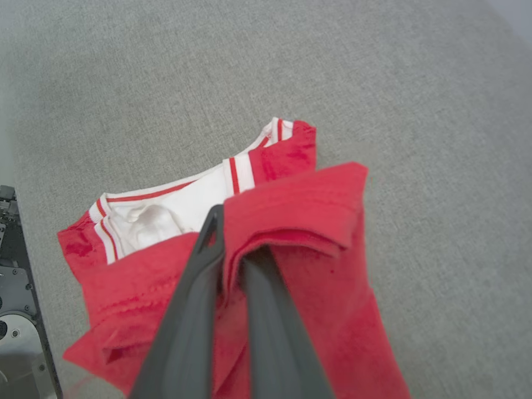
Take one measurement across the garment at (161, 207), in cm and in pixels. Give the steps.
True size ≈ 19.1 cm
Edges: (63, 251), (315, 139)
Apparent size = √((315 − 63)² + (251 − 139)²) = 276 px
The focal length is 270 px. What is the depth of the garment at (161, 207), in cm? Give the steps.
Distance = focal length × true size ÷ apparent size = 270 × 19.1 ÷ 276 = 18.7 cm
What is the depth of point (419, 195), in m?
0.190
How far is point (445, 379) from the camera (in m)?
0.157
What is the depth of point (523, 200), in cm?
19.0
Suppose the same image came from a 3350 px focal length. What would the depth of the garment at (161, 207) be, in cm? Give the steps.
Distance = focal length × true size ÷ apparent size = 3350 × 19.1 ÷ 276 = 231.8 cm
